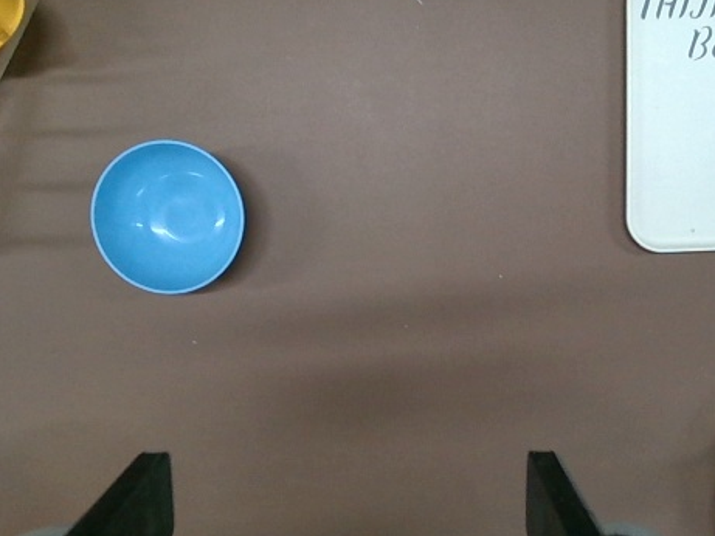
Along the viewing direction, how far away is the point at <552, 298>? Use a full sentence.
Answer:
In camera coordinates, the point at <552, 298> has a depth of 22.3 in.
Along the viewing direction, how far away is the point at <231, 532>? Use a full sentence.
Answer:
In camera coordinates, the point at <231, 532> has a depth of 24.3 in.
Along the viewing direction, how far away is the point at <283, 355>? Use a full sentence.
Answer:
In camera coordinates, the point at <283, 355> has a depth of 23.2 in.
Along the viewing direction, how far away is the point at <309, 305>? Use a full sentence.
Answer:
In camera coordinates, the point at <309, 305> has a depth of 22.9 in.
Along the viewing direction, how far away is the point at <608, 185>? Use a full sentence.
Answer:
In camera coordinates, the point at <608, 185> has a depth of 21.6 in.
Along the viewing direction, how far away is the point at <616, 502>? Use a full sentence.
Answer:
In camera coordinates, the point at <616, 502> has a depth of 23.2 in.
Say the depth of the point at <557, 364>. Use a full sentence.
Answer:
The depth of the point at <557, 364> is 22.6 in.
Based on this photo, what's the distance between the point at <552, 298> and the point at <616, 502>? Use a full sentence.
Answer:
The point at <616, 502> lies at a distance from the point at <552, 298> of about 8.5 in.
